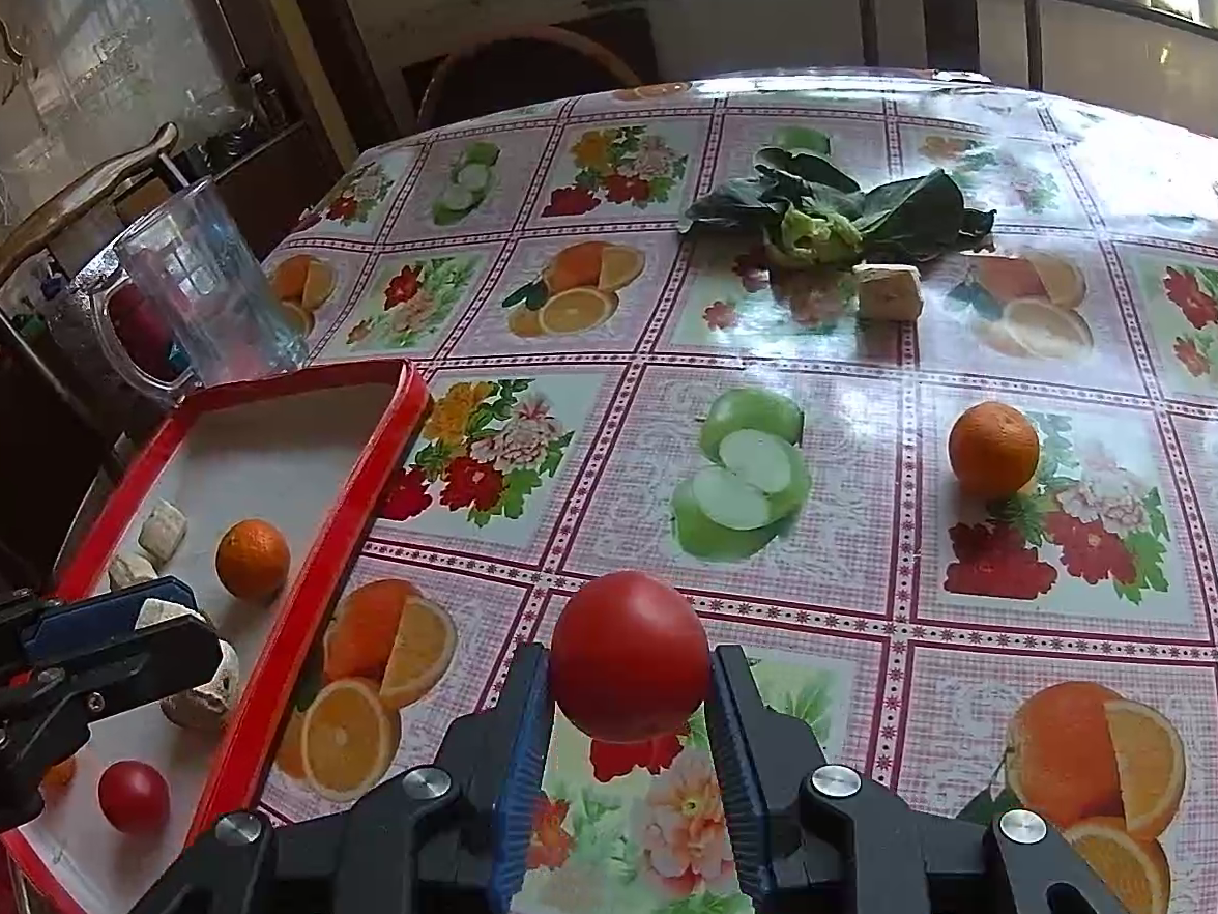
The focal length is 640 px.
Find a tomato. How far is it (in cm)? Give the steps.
Location: (628, 643)
Opposite edges: (629, 571), (629, 742)
Size in pixels = 742 - 571 = 171 px
True size ≈ 3.2 cm
Depth = focal length × true size / size in pixels = 640 × 3.2 / 171 = 12.0 cm
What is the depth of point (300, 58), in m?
1.229
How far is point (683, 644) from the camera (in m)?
0.112
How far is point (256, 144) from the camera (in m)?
1.184
